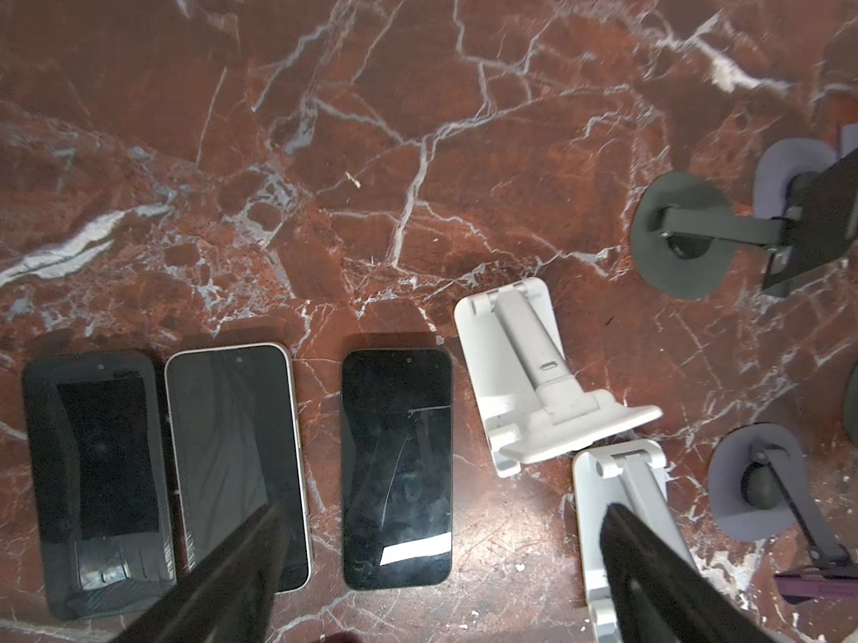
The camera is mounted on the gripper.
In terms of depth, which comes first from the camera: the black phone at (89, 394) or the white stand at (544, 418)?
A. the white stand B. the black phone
A.
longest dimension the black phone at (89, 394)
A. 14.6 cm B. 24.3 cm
A.
